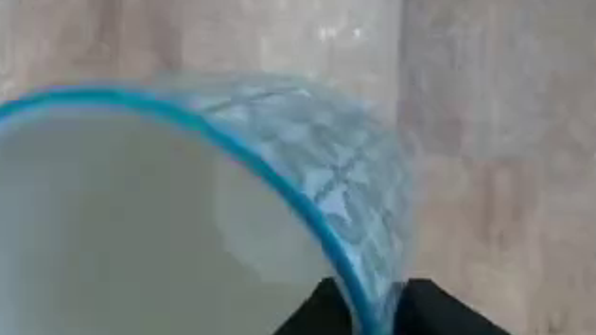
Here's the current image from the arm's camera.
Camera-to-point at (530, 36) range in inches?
Approximately 7.9 inches.
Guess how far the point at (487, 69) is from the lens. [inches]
Approximately 7.9 inches.
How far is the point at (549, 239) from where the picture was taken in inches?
Approximately 7.7 inches.
